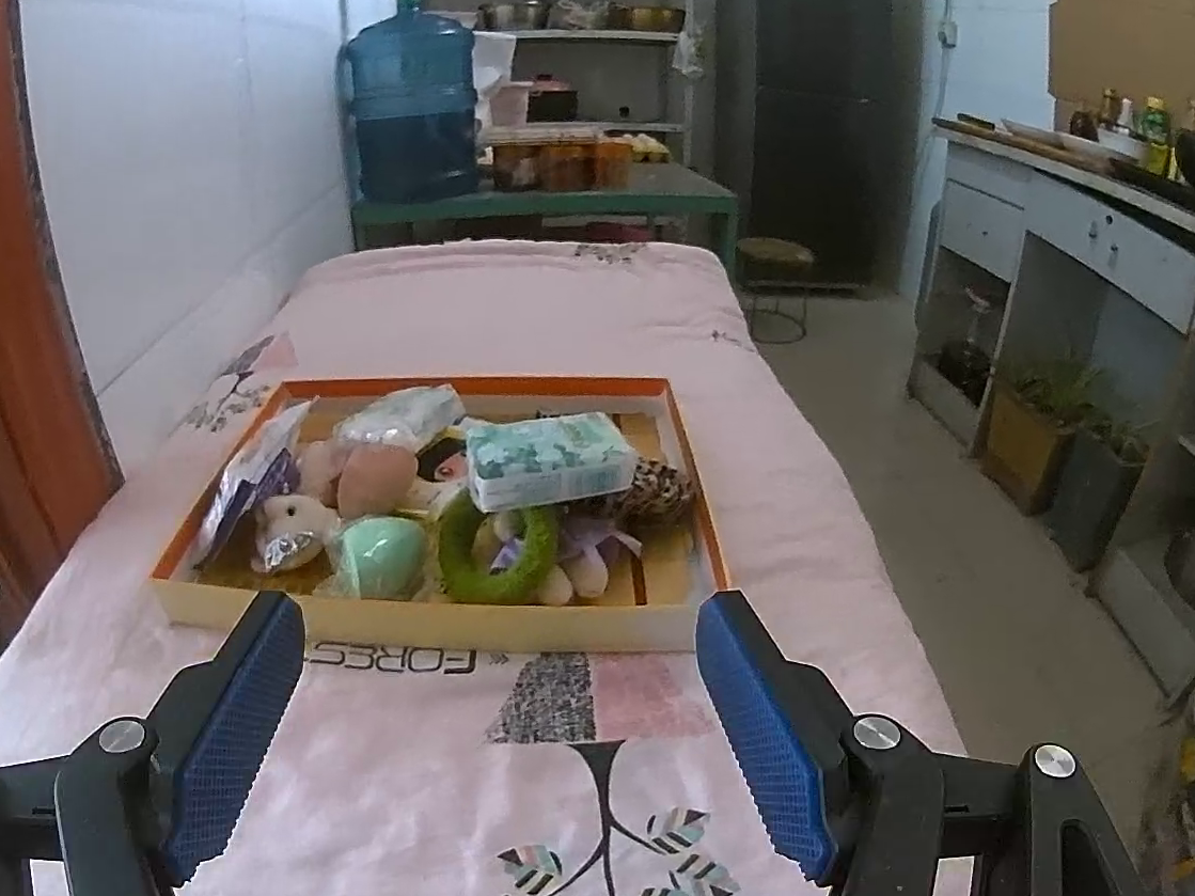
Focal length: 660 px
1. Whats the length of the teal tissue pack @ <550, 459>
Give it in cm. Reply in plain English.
The real-world length of the teal tissue pack @ <550, 459> comes to approximately 8.1 centimeters.
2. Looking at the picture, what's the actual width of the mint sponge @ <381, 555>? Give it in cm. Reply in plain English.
The span of the mint sponge @ <381, 555> from edge to edge is 5.0 centimeters.
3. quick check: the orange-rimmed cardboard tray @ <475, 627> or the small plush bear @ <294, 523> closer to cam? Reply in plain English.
The orange-rimmed cardboard tray @ <475, 627> and the small plush bear @ <294, 523> differ in depth, and the closer of them is the orange-rimmed cardboard tray.
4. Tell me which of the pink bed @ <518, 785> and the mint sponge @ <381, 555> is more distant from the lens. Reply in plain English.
Of the pink bed @ <518, 785> and the mint sponge @ <381, 555>, the one sitting further away is the mint sponge.
